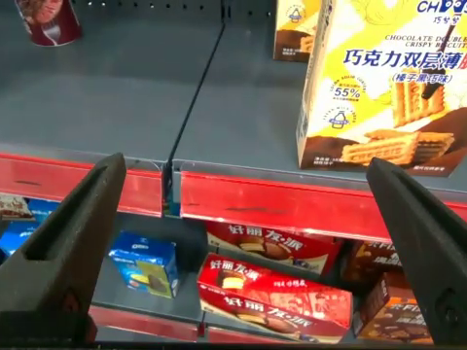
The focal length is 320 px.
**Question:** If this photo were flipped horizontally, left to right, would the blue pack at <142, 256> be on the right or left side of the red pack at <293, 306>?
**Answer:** Right

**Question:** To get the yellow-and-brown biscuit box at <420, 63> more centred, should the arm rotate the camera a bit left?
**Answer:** No

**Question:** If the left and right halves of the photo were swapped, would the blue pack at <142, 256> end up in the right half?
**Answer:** Yes

